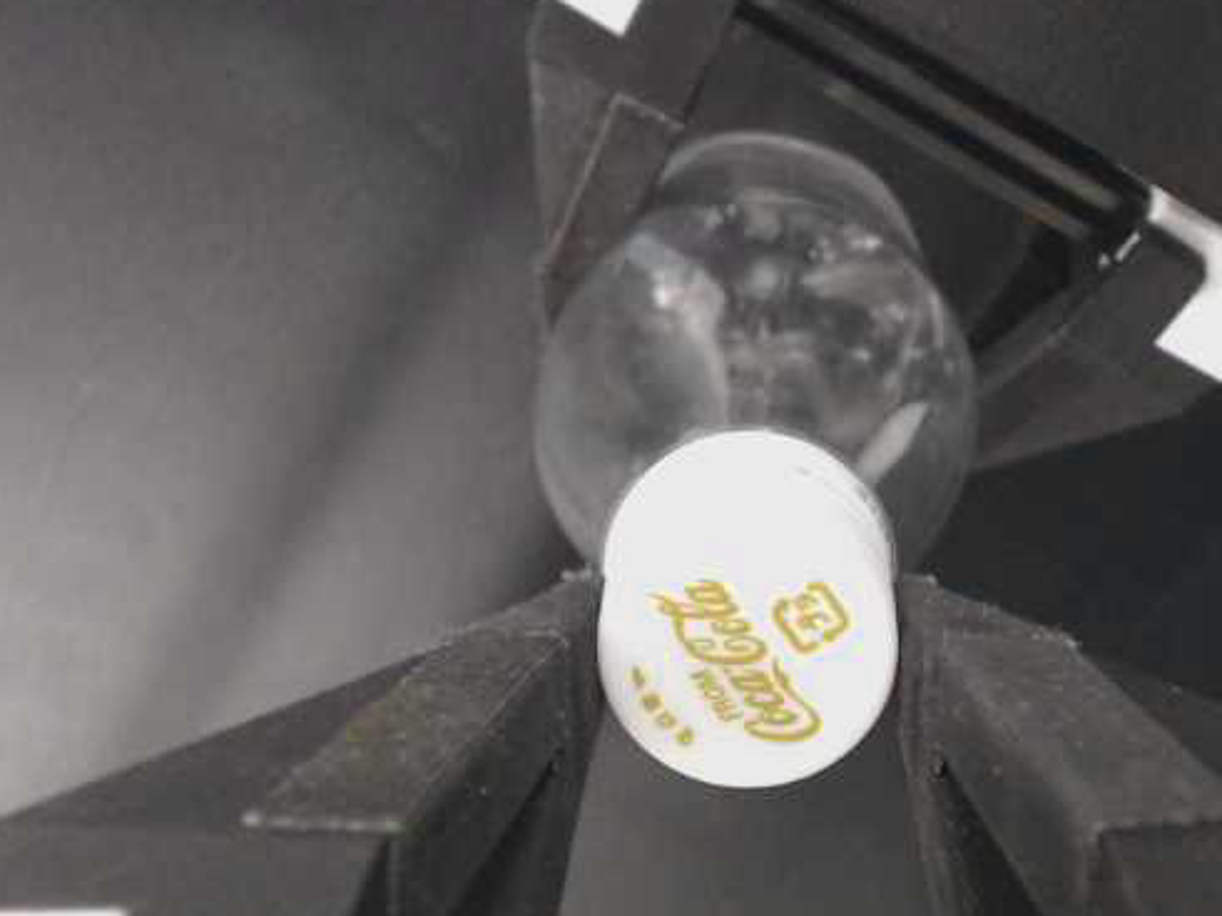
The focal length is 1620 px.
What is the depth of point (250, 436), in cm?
34.1
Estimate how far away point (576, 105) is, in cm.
22.9
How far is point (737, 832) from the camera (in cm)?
37.6
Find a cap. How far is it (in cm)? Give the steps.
Pixel: (750, 613)
Edge pixels: (746, 429), (746, 787)
Size in pixels = 787 - 429 = 358 px
Physical size ≈ 3.6 cm
Distance = focal length · physical size / size in pixels = 1620 · 3.6 / 358 = 16.3 cm
